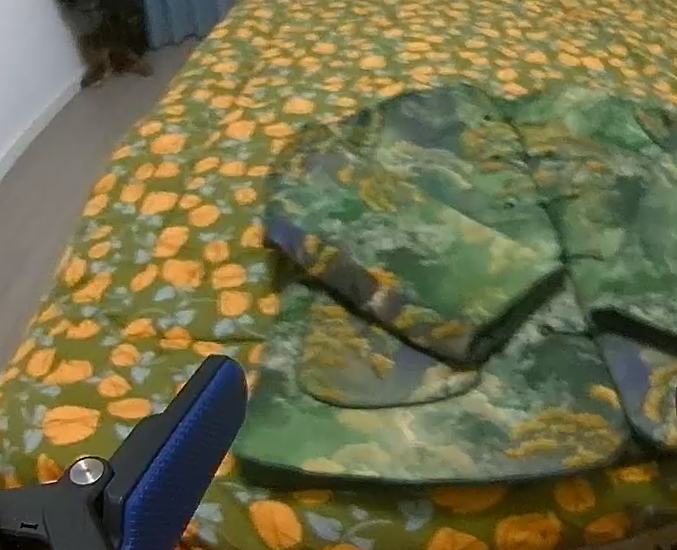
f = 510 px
In camera coordinates, pixel (66,100) has a depth of 2340 mm.
The Euclidean distance from pixel (85,41) to pixel (80,329) measures 2422 mm.
The distance of pixel (447,34) from pixel (648,280) is about 802 mm.
